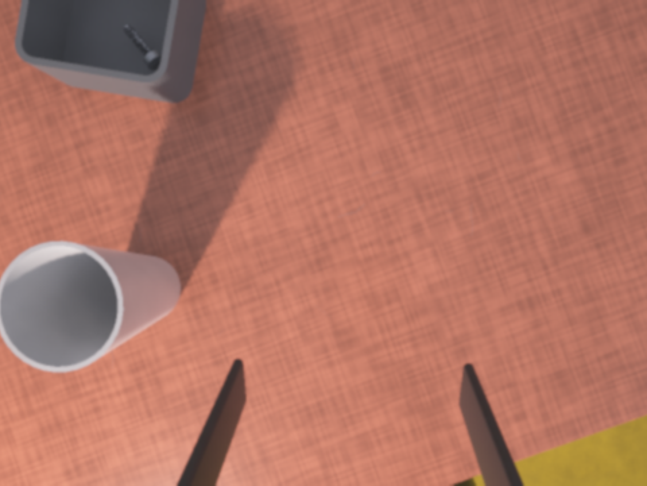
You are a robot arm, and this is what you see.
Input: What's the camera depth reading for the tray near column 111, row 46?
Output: 36.2 cm.
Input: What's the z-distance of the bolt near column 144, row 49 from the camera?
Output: 34.7 cm.
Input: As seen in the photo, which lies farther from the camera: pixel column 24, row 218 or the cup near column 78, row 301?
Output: Pixel column 24, row 218.
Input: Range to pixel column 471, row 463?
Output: 33.3 cm.
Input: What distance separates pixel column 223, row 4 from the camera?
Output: 35.5 cm.
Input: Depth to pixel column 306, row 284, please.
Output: 34.7 cm.
